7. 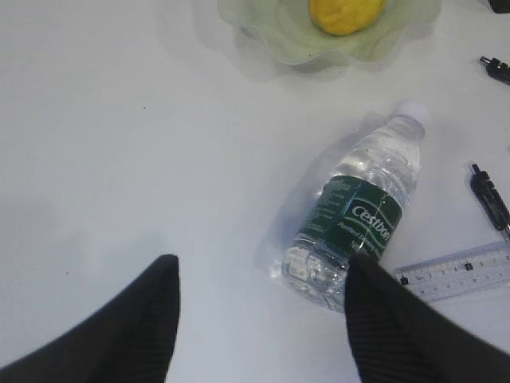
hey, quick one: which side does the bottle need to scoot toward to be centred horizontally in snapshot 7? Left.
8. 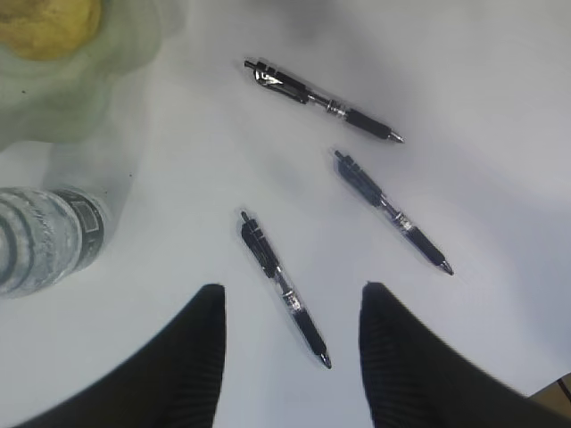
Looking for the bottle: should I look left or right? Left.
